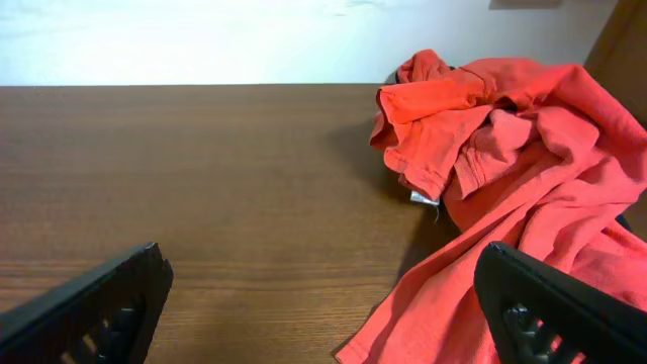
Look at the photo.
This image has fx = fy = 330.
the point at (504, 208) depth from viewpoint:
26.2 cm.
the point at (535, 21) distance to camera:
55.3 cm.
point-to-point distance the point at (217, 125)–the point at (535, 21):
55.5 cm.
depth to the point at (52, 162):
40.0 cm.
